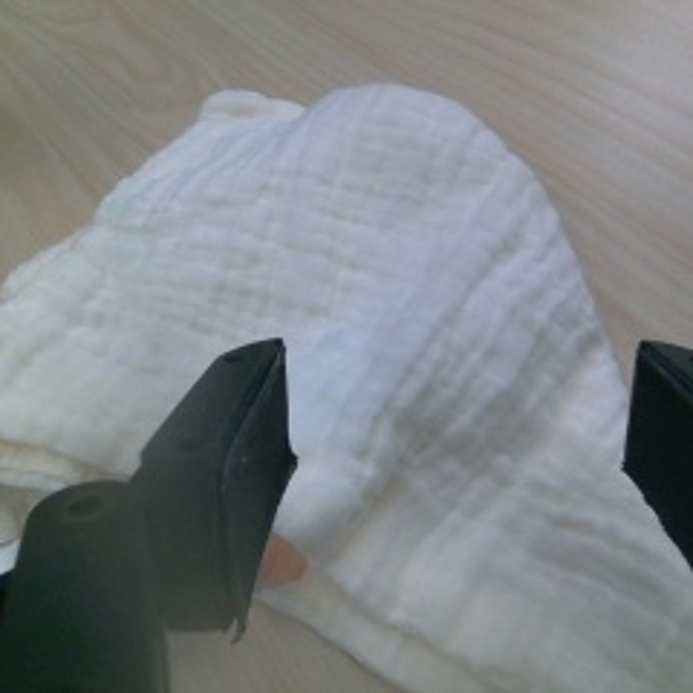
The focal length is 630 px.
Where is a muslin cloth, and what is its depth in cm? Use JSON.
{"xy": [371, 359], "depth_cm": 14.6}
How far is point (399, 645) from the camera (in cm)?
13.9
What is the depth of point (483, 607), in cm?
14.1
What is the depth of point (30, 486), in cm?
16.1
